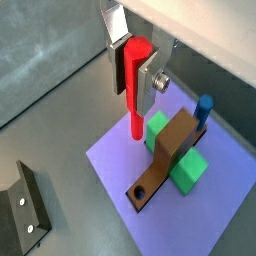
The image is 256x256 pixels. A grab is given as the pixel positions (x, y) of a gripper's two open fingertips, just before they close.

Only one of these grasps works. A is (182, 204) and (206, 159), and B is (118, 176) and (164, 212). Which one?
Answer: A

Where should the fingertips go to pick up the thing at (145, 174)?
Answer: [[152, 141], [194, 194]]

